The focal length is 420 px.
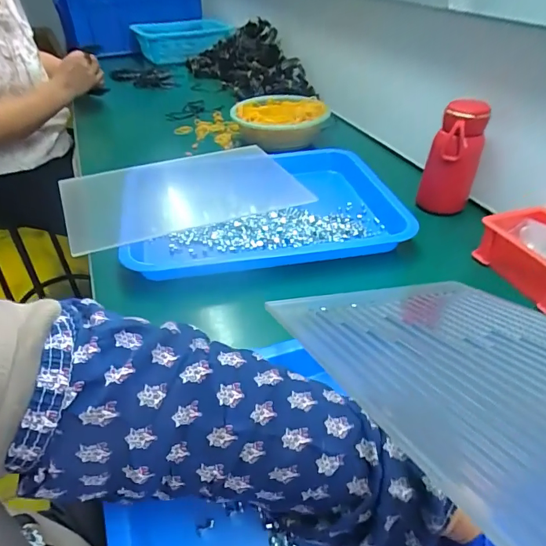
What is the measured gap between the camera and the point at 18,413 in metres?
0.17

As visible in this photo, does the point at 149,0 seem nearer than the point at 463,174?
No

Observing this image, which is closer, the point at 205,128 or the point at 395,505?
the point at 395,505

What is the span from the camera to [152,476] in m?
0.21

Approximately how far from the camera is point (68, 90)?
1017 mm

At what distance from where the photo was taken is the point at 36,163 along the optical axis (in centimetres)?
102.3

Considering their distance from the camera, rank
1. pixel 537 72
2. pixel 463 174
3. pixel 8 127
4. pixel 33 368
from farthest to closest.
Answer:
pixel 8 127 → pixel 463 174 → pixel 537 72 → pixel 33 368

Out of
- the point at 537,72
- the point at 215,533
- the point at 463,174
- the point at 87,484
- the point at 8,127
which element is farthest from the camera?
the point at 8,127

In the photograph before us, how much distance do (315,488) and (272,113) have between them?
0.74 m

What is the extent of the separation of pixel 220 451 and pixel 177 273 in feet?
1.07

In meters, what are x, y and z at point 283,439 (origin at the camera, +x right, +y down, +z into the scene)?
(0.005, 0.095, 0.226)

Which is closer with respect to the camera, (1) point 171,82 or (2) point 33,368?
(2) point 33,368

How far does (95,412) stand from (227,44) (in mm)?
1321

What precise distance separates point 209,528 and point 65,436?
14.2 centimetres

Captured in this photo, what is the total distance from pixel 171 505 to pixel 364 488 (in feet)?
0.47

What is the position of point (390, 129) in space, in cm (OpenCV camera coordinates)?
(37.3, -44.8, 142.9)

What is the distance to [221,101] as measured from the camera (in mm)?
1181

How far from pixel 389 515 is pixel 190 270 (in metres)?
0.36

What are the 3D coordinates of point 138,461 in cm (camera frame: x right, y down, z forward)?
(-7.2, 10.1, 20.8)

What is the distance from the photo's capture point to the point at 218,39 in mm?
1473

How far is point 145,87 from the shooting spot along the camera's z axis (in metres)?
1.28

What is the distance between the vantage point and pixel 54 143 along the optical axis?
107.1cm

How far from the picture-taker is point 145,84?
1.29 m
